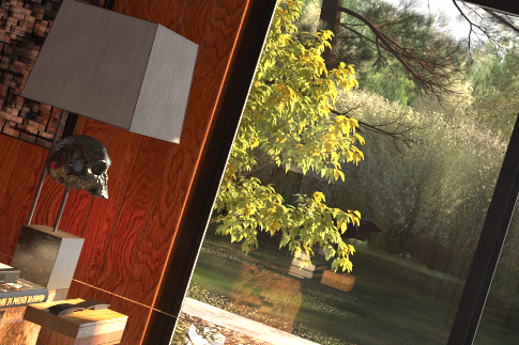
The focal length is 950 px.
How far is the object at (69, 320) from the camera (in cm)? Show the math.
Edge pixels: (26, 309), (124, 327)
Actual size ≈ 22.9 cm
Size in the image = √((124 - 26)² + (327 - 309)²) = 100 px
Distance from the camera = focal length × actual size / size in the image = 950 × 22.9 / 100 = 217.6 cm
